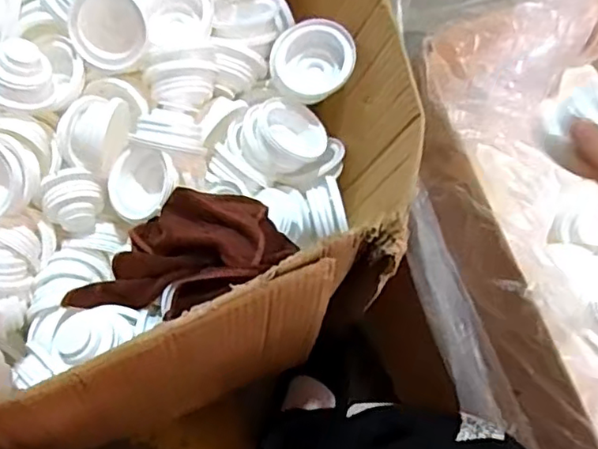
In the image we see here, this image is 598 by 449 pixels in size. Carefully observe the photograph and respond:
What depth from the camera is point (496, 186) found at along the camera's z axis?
0.539 meters

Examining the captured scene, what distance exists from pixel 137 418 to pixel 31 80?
333 millimetres

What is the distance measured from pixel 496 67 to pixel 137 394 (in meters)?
0.430

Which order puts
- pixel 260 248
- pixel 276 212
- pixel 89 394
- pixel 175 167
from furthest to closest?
pixel 276 212
pixel 175 167
pixel 260 248
pixel 89 394

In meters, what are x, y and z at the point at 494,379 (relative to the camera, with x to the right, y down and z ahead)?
(0.160, 0.133, 0.537)

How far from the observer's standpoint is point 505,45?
0.588 m

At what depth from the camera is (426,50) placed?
1.906 ft

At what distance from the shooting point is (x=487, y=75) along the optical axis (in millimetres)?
579

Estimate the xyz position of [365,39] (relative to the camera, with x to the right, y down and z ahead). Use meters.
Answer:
(0.056, -0.172, 0.588)

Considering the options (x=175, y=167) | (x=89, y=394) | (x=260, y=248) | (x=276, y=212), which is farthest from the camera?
(x=276, y=212)

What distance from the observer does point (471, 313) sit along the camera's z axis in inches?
21.59

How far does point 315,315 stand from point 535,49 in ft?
1.037

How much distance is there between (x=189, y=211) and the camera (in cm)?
49.2

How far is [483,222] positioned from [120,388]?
1.096 feet

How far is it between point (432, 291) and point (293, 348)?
13.3 cm

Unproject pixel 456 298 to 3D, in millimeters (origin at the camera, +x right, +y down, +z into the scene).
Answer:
(134, 67, 556)

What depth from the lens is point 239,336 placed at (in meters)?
0.480

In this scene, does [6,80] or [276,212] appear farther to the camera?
[276,212]

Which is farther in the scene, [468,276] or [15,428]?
[468,276]

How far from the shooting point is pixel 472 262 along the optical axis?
1.788 ft

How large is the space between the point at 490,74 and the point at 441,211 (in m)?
0.128

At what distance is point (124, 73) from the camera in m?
0.557

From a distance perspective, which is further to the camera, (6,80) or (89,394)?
(6,80)
